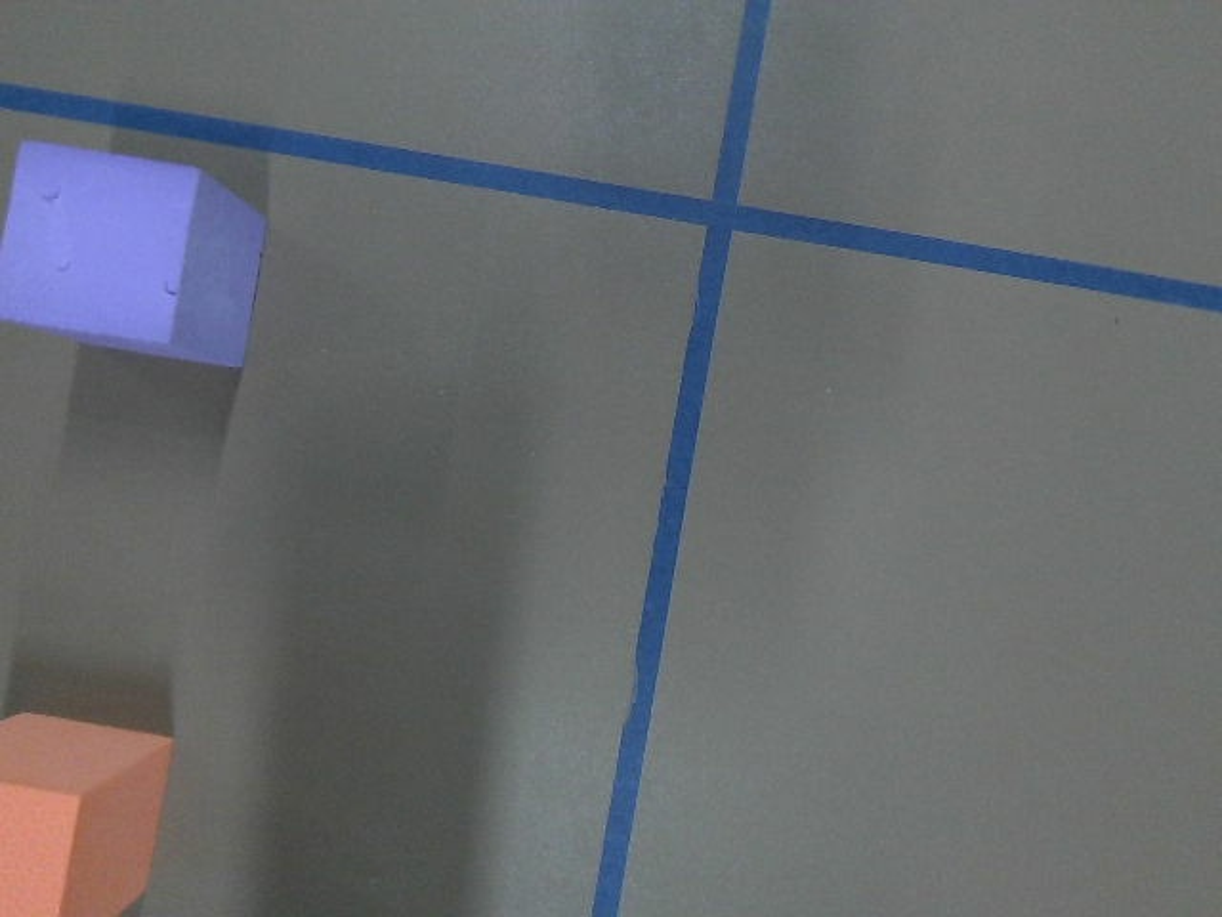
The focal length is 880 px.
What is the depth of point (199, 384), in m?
0.35
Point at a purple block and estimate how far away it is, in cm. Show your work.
Pixel: (128, 249)
Endpoints: (114, 346), (146, 159)
Apparent size = sqrt((146 - 114)**2 + (346 - 159)**2) = 190 px
Real size ~ 6.3 cm
Distance from the camera = focal length * real size / apparent size = 880 * 6.3 / 190 = 29.2 cm
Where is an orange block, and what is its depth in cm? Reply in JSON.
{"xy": [73, 810], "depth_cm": 28.2}
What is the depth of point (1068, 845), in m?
0.36
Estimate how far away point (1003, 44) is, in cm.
36.1
